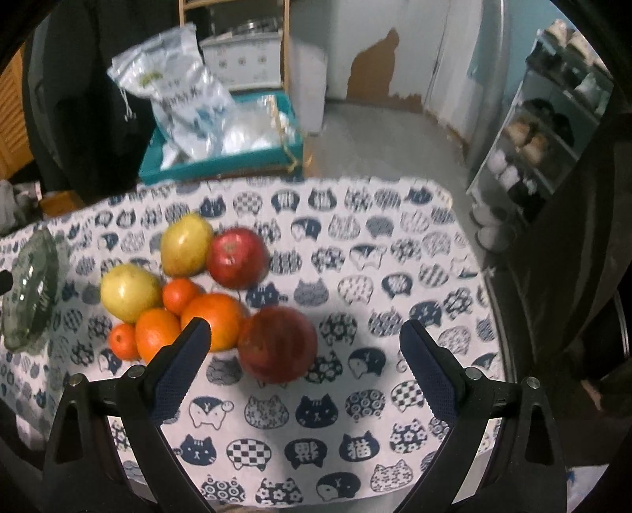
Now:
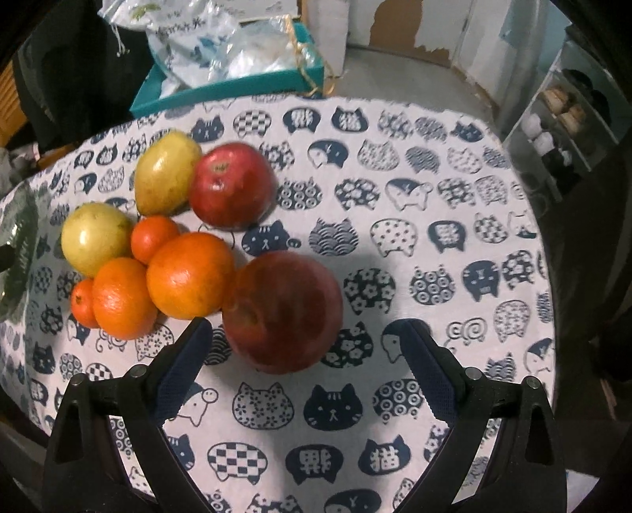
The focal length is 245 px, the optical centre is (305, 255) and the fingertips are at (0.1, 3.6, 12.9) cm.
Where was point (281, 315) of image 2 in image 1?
[278, 345]
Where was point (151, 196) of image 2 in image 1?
[177, 264]
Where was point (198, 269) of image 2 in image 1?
[221, 318]
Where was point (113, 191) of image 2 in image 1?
[135, 252]
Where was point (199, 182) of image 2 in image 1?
[216, 257]
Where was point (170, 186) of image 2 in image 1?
[192, 258]
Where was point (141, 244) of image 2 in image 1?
[172, 299]
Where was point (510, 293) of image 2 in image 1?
[452, 322]
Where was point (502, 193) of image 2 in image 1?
[446, 244]
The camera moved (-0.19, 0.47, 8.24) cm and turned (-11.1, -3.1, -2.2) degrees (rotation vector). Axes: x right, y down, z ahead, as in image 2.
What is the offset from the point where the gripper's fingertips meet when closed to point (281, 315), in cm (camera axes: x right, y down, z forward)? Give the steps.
Same point in image 1: (278, 345)
Lens distortion: too large to triangulate
Depth: about 11.6 cm
Right of the camera = (x - centre x) * depth / focal length = (281 - 305) * 11.6 / 245 = -1.1 cm
Down from the camera = (y - centre y) * depth / focal length = (315 - 255) * 11.6 / 245 = 2.8 cm
From the fingertips = (right, down, depth) - fingertips = (-1.1, 2.8, 11.6) - (0.1, 3.6, 12.9) = (-1.2, -0.8, -1.3) cm
Between the fingers? maybe
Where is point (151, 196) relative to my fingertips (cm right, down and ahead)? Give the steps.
Same point in image 1: (177, 264)
Lens distortion: too large to triangulate
Depth: about 16.8 cm
Right of the camera: about -12.7 cm
Down from the camera: about -4.9 cm
From the fingertips = (right, down, depth) - fingertips = (-12.7, -4.9, 16.8) - (0.1, 3.6, 12.9) = (-12.8, -8.5, 3.9) cm
Between the fingers? no
